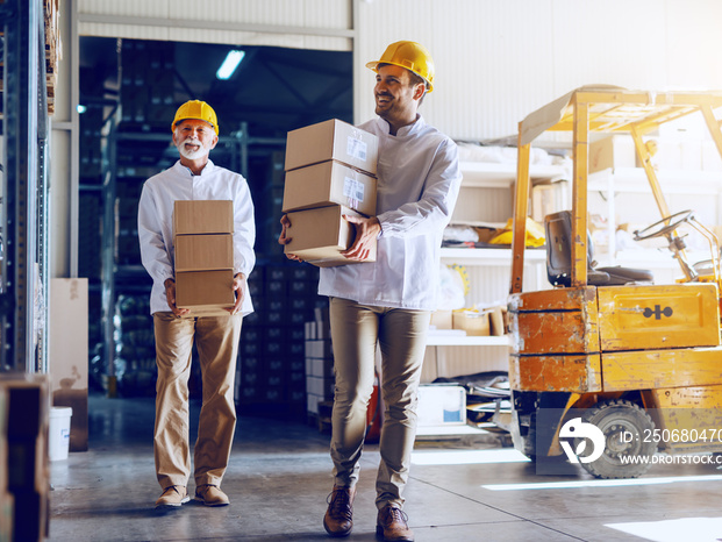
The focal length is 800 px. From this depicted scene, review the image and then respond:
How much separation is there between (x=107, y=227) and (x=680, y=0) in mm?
8964

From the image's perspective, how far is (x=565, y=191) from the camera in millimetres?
7236

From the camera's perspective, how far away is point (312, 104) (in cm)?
1295

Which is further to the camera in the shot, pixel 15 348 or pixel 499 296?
pixel 499 296

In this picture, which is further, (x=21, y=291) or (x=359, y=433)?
(x=359, y=433)

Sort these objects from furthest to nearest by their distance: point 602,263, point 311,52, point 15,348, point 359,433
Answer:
point 311,52 > point 602,263 > point 359,433 > point 15,348

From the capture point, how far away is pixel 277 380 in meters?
10.1

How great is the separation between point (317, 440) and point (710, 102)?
4.05 metres

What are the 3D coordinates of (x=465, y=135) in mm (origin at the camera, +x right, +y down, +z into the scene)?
(999, -1294, 7636)

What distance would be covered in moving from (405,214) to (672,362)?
7.60 feet

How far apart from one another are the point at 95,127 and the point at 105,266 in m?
3.21

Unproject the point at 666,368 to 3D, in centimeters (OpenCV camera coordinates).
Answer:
(179, 57, 468)

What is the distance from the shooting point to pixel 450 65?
25.2 feet

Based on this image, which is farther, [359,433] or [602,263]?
[602,263]

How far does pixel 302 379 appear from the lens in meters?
10.0

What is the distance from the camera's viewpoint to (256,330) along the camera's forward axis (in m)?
10.1

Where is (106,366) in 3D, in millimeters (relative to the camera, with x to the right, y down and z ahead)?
(-4053, 1527, 12659)

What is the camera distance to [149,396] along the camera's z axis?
12457 mm

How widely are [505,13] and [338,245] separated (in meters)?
5.51

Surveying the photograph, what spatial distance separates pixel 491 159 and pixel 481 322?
55.9 inches

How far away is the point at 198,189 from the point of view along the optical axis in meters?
4.08

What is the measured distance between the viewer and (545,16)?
7.94m

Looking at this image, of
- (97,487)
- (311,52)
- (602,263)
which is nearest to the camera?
(97,487)
